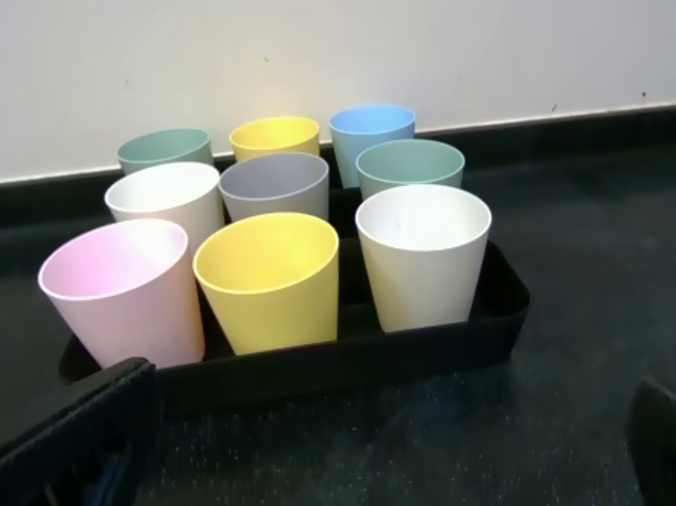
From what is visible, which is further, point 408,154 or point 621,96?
point 621,96

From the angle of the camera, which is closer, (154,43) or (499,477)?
(499,477)

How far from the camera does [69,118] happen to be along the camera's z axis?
0.459m

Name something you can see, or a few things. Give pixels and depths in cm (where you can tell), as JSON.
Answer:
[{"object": "black tray", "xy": [350, 358], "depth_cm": 26.7}, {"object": "pink cup", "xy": [124, 294], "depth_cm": 23.9}, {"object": "white cup", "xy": [423, 258], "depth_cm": 24.7}, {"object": "yellow cup", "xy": [267, 282]}]

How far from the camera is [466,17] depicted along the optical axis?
446 millimetres

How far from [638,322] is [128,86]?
450 mm

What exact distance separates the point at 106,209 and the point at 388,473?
385mm

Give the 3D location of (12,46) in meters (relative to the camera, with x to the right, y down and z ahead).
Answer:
(-0.270, -0.173, 0.424)

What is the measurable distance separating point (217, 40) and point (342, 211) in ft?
0.648

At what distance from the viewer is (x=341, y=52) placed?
45.2cm

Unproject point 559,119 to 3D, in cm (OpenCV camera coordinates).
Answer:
(23.2, -14.0, 50.1)

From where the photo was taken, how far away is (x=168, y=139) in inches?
16.72

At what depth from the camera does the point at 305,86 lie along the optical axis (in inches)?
18.29

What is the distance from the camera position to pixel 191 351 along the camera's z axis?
29.2 centimetres

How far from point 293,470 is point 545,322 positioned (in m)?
0.184

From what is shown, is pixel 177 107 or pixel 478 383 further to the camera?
pixel 177 107

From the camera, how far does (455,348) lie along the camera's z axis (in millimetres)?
274

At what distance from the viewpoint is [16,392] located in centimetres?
31.6
